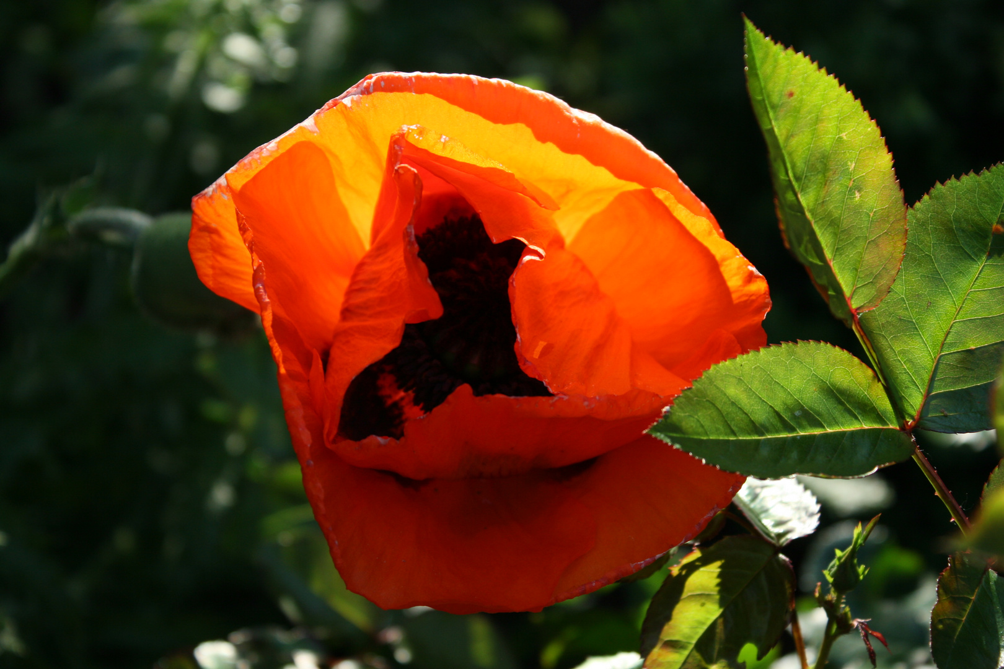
Depth of the thorny stem at <940, 487> from the viewer?
a: 42.9cm
b: 21.2cm
c: 10.5cm
b: 21.2cm
How much depth separates the spot at pixel <742, 400> from the spot at pixel <576, 216>?
a: 3.8cm
b: 6.9cm
b: 6.9cm
At what distance from the camera does the poppy petal at <501, 523> appear?
a: 43.7cm
b: 24.8cm
b: 24.8cm
Give me the depth of the small green leaflet at <827, 176>.
a: 21.7cm
b: 13.4cm
a: 21.7cm
Quick one: depth of the spot at pixel <750, 446>?
a: 11.8cm
b: 34.9cm
c: 20.3cm
d: 6.9cm
c: 20.3cm
How far away does the spot at pixel <664, 499> sit from the point where this was shot?
a: 22.9cm
b: 41.4cm
a: 22.9cm
